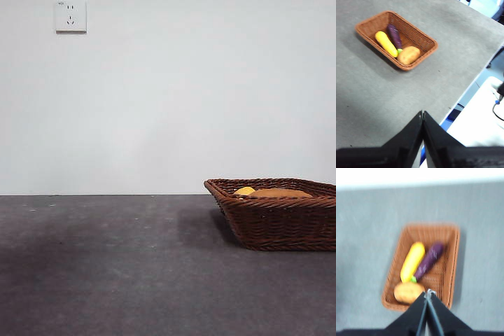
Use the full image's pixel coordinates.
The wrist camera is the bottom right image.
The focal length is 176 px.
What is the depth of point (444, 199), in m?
0.737
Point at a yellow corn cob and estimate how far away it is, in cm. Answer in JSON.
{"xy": [412, 261], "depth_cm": 53.9}
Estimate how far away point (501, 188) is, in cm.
71.9
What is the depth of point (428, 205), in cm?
73.2
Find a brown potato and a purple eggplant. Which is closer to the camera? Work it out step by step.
Brown potato: at (407, 292), depth ≈ 47.3 cm
Purple eggplant: at (429, 260), depth ≈ 53.4 cm
Compare the depths: 47.3 < 53.4
Closer to the camera: brown potato
